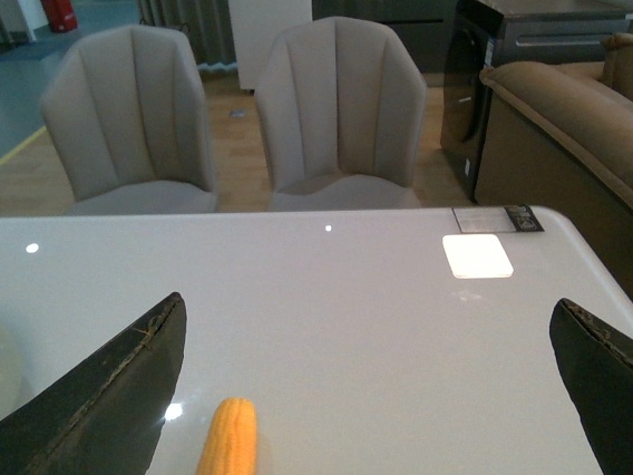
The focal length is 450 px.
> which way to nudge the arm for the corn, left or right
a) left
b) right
a
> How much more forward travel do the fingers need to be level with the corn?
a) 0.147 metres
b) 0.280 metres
a
